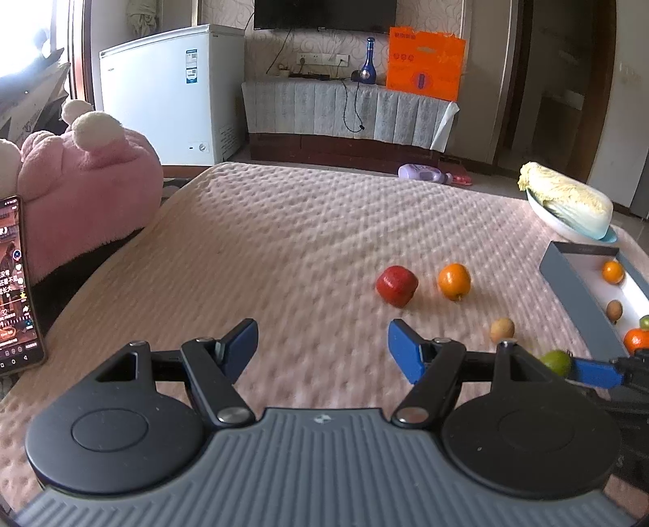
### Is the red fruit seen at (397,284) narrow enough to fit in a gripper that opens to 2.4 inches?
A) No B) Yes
B

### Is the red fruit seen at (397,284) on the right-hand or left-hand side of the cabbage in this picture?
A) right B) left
B

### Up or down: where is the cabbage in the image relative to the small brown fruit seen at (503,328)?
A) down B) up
B

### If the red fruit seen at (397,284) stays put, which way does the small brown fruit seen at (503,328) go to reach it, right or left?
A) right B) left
B

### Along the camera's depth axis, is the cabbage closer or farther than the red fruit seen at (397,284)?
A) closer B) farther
B

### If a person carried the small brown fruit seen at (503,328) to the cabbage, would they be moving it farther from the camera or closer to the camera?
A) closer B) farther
B

